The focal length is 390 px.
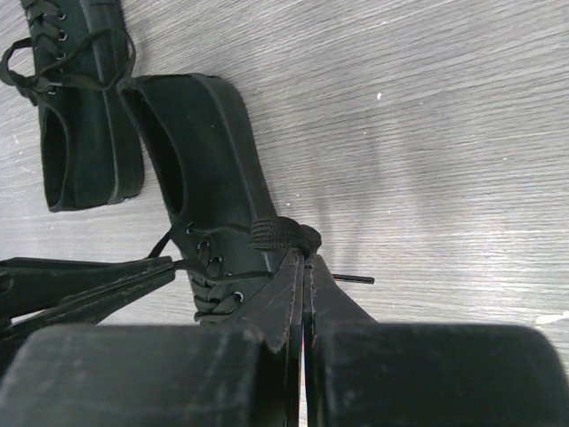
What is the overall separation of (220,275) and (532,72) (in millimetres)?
231

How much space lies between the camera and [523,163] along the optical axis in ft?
0.648

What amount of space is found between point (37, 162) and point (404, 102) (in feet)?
1.510

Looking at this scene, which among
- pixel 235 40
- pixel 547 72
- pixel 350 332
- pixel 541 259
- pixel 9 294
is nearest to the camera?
pixel 350 332

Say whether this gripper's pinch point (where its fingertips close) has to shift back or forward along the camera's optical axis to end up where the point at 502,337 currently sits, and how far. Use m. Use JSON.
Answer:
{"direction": "back", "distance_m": 0.117}

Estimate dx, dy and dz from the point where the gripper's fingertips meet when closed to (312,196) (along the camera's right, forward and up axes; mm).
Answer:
(13, 129, 30)

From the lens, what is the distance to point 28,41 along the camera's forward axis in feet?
1.162

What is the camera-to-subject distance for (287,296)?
95mm

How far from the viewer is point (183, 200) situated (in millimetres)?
260

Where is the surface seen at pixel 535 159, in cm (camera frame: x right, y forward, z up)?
(13.4, 19.4, 2.9)

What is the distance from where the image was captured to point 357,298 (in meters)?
0.278

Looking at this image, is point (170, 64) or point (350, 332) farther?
point (170, 64)

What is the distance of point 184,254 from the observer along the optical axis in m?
0.270

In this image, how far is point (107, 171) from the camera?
353mm

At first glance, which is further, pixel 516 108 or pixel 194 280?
pixel 194 280

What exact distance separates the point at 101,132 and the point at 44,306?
0.741 ft

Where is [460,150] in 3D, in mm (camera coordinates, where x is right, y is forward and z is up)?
(101, 214, 36)

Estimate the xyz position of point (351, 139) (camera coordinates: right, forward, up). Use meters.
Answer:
(0.045, 0.251, 0.049)

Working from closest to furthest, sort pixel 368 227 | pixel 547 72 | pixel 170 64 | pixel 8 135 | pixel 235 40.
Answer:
pixel 547 72
pixel 368 227
pixel 235 40
pixel 170 64
pixel 8 135

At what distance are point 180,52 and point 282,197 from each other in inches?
5.71

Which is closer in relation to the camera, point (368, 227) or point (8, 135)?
point (368, 227)

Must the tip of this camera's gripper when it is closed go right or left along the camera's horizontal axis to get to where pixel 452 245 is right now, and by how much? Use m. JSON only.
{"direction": "right", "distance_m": 0.096}

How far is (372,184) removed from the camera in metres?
0.250

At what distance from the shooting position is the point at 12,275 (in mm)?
149

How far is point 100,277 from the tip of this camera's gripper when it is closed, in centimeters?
9.3

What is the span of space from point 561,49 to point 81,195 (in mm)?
361

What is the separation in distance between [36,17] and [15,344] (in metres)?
0.307
